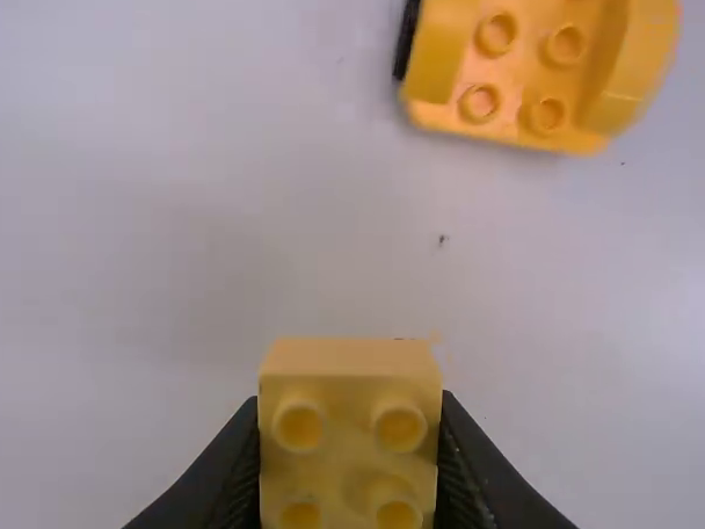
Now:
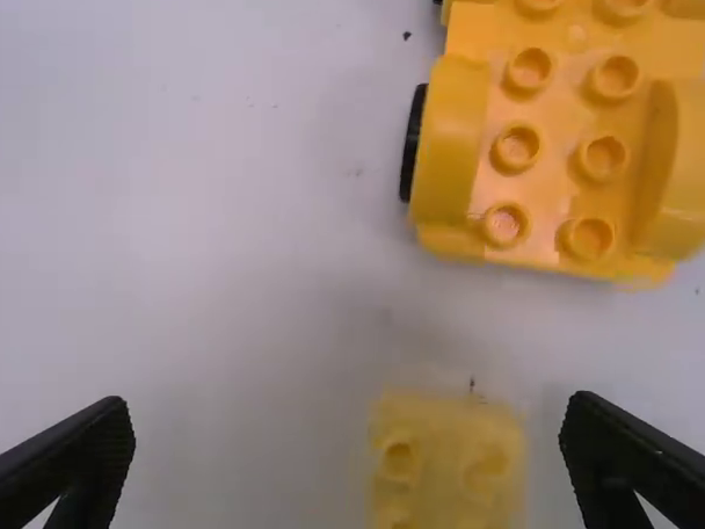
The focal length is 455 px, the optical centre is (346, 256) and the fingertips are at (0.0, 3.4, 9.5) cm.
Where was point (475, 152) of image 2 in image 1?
[464, 36]
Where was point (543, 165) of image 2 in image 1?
[517, 50]
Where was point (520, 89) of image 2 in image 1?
out of view
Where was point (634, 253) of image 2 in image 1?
[580, 129]
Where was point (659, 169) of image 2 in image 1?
[607, 57]
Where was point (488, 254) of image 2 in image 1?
[465, 129]
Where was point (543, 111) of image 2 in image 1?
[522, 1]
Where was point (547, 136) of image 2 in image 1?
[524, 24]
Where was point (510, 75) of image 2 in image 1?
out of view
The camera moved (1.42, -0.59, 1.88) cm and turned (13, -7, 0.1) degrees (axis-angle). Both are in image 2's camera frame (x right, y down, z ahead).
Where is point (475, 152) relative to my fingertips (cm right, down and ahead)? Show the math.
In image 1: (464, 36)
Lens distortion: small
With the camera's turn undone = (464, 36) rotated by (-13, 7, -0.1) degrees = (513, 147)
Disparity in x = 513 - 475 = 38 px
Pixels from centre = 513 - 346 = 167 px
Depth = (focal length · move right - pixels from centre · move ahead) / disparity = (455 · 1.42 - 167 · 1.88) / 38 = (646.1 - 313.96) / 38 = 332.14 / 38 = 8.7 cm
Right of the camera = (x - centre x) · depth / focal length = (475 - 346) · 8.7 / 455 = 2.5 cm
Down from the camera = (y - centre y) · depth / focal length = (152 - 256) · 8.7 / 455 = -2.0 cm
From the fingertips = (right, down, depth) - fingertips = (2.5, -2.0, 8.7) - (0.0, 3.4, 9.5) = (2.5, -5.4, -0.8) cm
Between the fingers? no
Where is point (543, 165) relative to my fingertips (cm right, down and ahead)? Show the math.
In image 1: (517, 50)
Lens distortion: small
With the camera's turn undone = (517, 50) rotated by (-13, 7, -0.1) degrees = (568, 157)
Disparity in x = 568 - 543 = 25 px
Pixels from centre = 568 - 346 = 222 px
Depth = (focal length · move right - pixels from centre · move ahead) / disparity = (455 · 1.42 - 222 · 1.88) / 25 = (646.1 - 417.36) / 25 = 228.74 / 25 = 9.1 cm
Right of the camera = (x - centre x) · depth / focal length = (543 - 346) · 9.1 / 455 = 3.9 cm
Down from the camera = (y - centre y) · depth / focal length = (165 - 256) · 9.1 / 455 = -1.8 cm
From the fingertips = (right, down, depth) - fingertips = (3.9, -1.8, 9.1) - (0.0, 3.4, 9.5) = (3.9, -5.2, -0.4) cm
Between the fingers? no
